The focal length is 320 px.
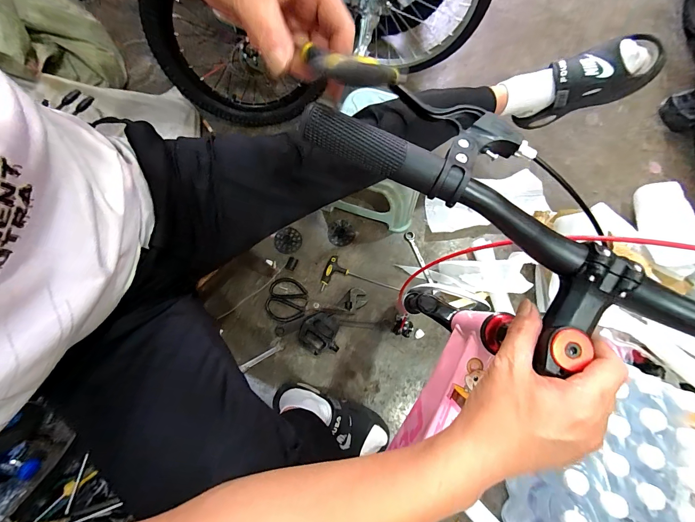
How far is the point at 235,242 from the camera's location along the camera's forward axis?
539 millimetres

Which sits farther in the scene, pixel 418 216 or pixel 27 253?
pixel 418 216

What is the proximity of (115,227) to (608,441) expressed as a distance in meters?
0.820

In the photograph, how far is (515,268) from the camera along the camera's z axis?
30.67 inches

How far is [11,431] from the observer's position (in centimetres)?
72.2

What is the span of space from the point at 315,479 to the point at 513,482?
0.679m

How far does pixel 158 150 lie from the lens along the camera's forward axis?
46.9 centimetres

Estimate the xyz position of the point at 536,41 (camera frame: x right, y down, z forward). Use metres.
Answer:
(0.651, -0.754, 1.085)

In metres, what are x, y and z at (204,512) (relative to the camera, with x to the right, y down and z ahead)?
(-0.102, 0.180, 0.225)

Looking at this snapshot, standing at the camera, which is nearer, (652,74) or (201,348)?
(201,348)

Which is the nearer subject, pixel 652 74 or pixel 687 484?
pixel 687 484

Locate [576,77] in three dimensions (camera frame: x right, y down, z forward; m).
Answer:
(0.454, -0.363, 0.622)

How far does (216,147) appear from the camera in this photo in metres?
0.507

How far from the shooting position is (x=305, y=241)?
2.876 ft

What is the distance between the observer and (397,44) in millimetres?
1055

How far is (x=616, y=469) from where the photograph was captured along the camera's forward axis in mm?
536

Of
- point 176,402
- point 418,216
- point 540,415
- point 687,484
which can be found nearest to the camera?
point 540,415

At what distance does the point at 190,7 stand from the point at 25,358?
0.810m

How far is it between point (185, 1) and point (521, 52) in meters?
1.048

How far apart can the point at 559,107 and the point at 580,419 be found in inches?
27.49

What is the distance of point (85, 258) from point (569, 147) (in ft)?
3.974

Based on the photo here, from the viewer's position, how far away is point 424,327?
81.7 centimetres

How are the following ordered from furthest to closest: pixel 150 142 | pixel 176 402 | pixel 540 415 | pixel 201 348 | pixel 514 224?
pixel 150 142, pixel 201 348, pixel 176 402, pixel 514 224, pixel 540 415
